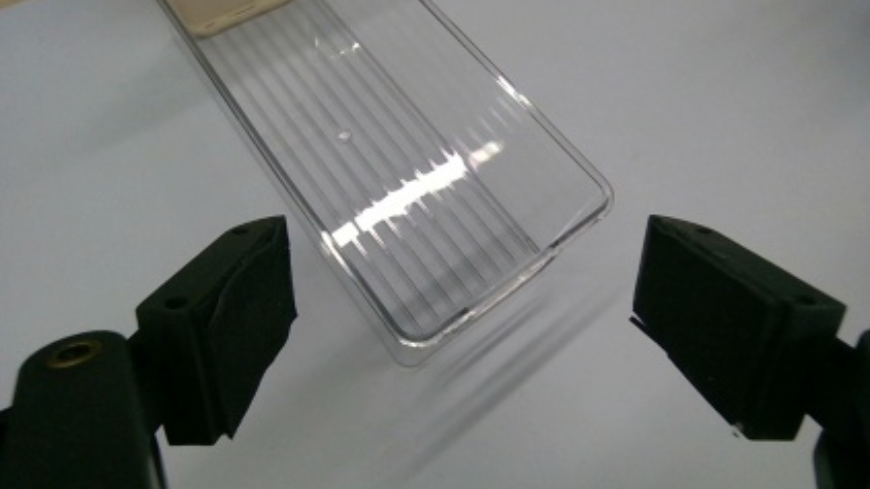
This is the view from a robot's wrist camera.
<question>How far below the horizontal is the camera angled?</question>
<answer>about 68°</answer>
